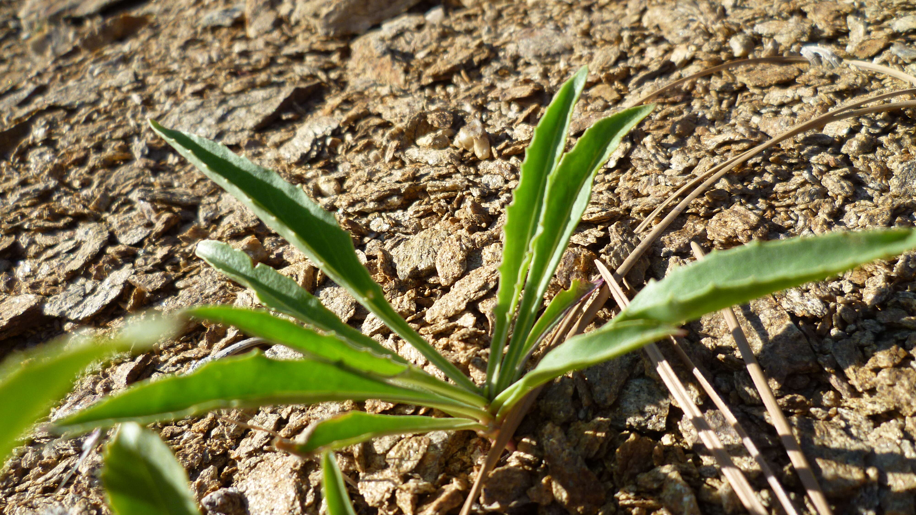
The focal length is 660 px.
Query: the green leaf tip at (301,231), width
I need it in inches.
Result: Roughly 0.3 in.
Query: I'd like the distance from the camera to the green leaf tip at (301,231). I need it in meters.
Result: It's 0.107 m away.
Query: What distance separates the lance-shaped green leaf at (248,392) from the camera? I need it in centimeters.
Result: 7.9 cm.
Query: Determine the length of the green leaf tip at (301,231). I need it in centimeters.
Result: I'd say 6.9 cm.
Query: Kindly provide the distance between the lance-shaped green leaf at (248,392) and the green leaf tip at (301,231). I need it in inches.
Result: Around 1.4 in.
